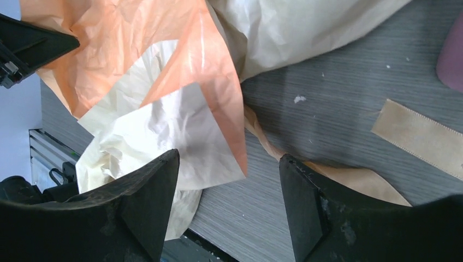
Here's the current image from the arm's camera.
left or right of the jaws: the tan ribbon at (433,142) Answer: right
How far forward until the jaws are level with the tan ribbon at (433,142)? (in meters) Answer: 0.014
